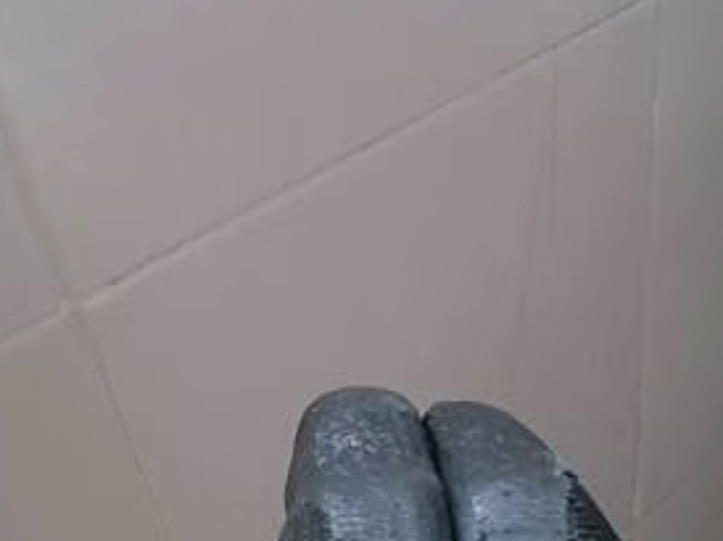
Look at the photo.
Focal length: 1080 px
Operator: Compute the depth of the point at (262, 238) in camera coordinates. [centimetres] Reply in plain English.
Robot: From the lens, the point at (262, 238) is about 26.6 cm away.
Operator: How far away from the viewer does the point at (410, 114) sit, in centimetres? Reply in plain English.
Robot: The point at (410, 114) appears at a camera distance of 28.4 cm.
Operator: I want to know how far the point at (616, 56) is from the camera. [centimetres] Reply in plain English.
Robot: The z-distance from the camera to the point at (616, 56) is 33.0 cm.
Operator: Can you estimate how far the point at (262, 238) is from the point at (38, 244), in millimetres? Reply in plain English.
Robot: Measured point to point, the point at (38, 244) and the point at (262, 238) are 60 mm apart.
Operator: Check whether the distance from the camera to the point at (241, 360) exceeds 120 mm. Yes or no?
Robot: Yes
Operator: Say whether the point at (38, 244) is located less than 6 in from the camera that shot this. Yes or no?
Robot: No
